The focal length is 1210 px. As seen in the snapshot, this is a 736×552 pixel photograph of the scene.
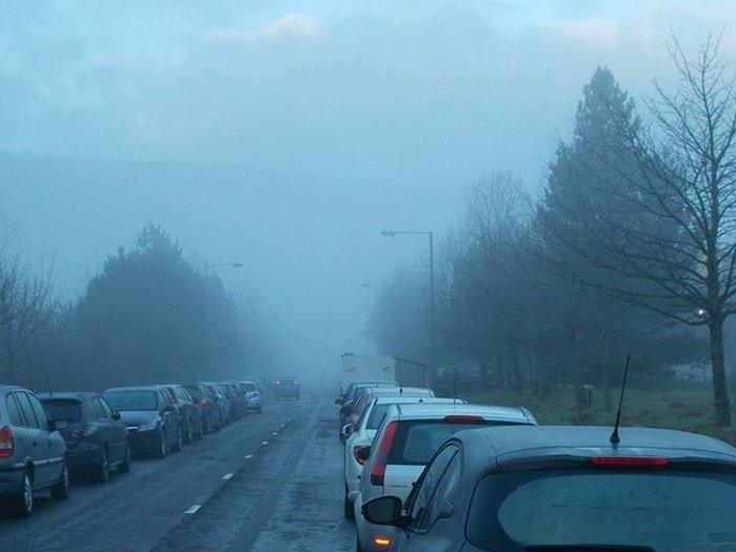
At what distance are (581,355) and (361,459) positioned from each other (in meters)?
25.1

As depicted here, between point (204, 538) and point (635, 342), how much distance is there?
31.1 meters

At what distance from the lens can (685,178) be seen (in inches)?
877

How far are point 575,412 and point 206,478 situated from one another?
13.7m

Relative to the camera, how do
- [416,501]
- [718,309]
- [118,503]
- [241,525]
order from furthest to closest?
[718,309] → [118,503] → [241,525] → [416,501]

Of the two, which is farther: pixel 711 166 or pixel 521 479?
pixel 711 166

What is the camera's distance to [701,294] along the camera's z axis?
21871mm

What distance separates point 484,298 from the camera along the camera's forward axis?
3743cm

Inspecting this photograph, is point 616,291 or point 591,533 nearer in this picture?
point 591,533

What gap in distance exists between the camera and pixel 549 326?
116 ft

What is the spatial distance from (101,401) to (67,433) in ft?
6.68

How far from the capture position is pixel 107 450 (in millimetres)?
21037

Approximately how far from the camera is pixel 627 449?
5233 mm

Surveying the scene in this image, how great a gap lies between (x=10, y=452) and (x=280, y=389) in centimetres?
6162

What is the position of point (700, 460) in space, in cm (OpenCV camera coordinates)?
(138, 77, 506)

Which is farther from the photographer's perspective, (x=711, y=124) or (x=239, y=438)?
(x=239, y=438)

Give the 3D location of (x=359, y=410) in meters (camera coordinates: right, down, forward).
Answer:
(-0.17, 2.62, 23.58)

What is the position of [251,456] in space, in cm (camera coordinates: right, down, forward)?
(-258, 399, 2662)

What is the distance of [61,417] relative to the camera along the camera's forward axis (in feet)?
68.0

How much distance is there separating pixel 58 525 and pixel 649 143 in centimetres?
1364

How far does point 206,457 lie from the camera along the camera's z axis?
1059 inches

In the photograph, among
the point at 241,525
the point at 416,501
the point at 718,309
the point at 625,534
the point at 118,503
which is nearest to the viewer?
the point at 625,534

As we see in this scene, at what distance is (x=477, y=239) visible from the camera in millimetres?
43498
